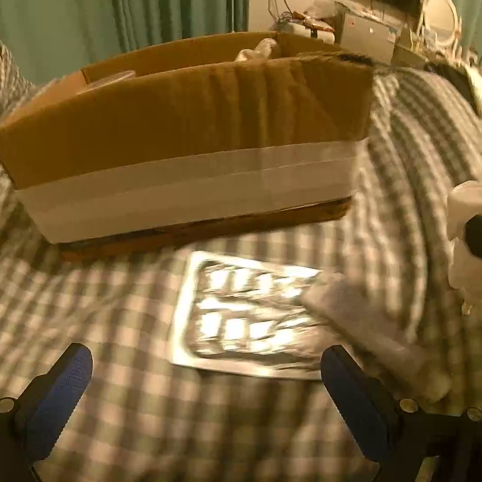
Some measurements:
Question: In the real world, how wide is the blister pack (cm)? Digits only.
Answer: 8.6

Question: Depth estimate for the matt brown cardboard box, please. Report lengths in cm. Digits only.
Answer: 12.4

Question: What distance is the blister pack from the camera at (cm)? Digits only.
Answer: 14.6

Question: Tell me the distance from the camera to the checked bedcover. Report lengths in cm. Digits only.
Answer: 11.4

